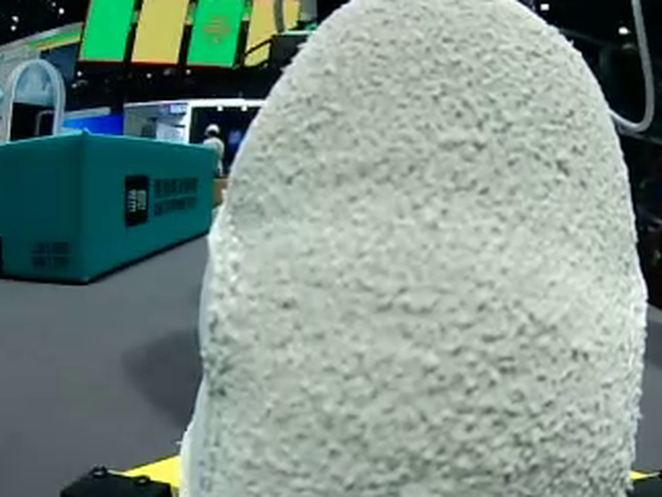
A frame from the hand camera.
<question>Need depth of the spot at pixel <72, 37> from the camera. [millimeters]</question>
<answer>4740 millimetres</answer>
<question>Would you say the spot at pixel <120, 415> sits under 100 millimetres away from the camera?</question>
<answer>no</answer>
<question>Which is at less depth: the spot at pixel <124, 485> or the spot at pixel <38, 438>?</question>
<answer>the spot at pixel <124, 485></answer>
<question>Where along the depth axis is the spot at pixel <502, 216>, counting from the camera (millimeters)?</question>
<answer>50 millimetres</answer>
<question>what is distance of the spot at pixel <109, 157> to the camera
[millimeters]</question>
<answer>393 millimetres</answer>
